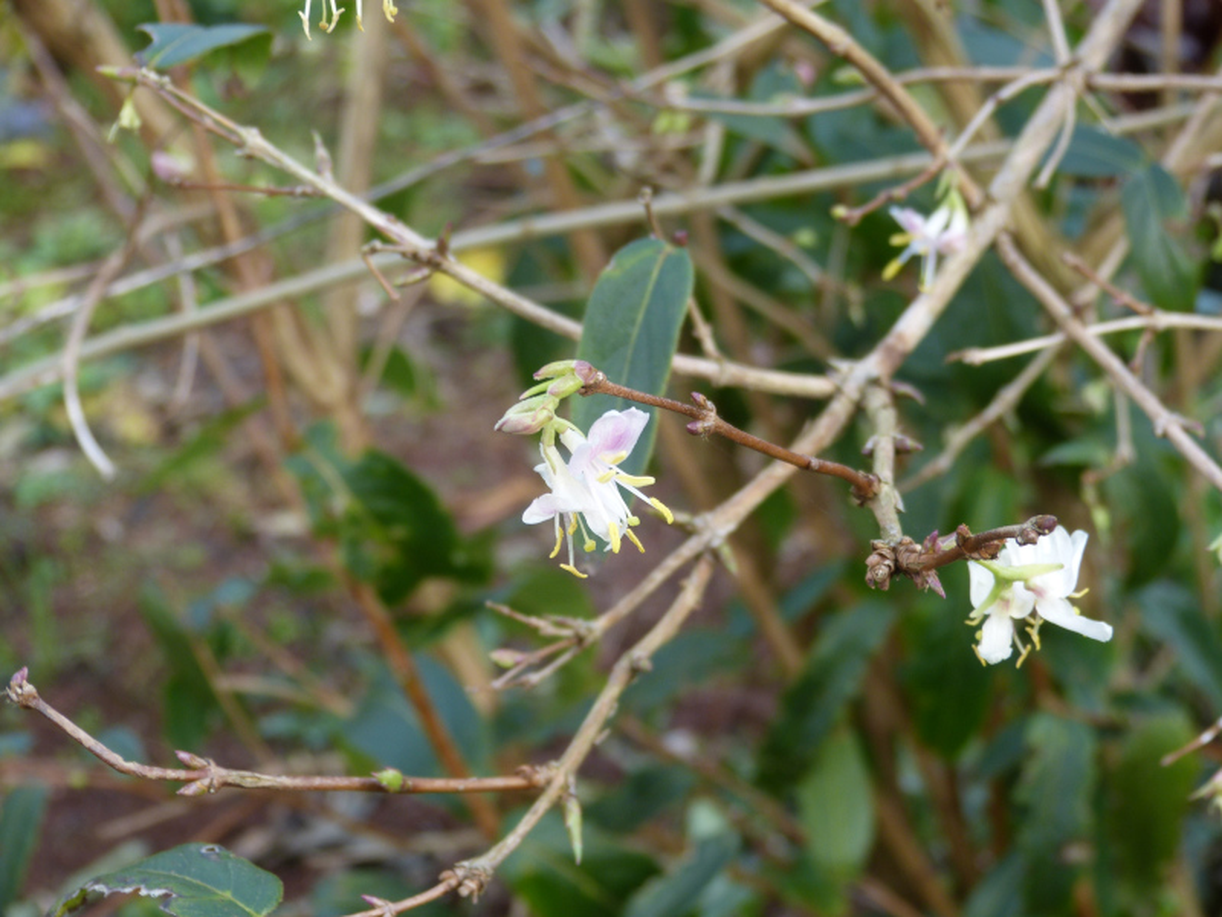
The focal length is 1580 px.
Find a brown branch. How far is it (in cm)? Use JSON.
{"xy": [733, 434], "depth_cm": 21.7}
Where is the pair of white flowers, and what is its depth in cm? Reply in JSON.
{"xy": [593, 485], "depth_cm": 22.3}
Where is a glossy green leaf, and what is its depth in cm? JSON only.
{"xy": [634, 330], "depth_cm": 26.5}
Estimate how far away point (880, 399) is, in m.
0.261
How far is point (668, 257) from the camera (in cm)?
27.7
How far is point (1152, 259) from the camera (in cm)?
33.4
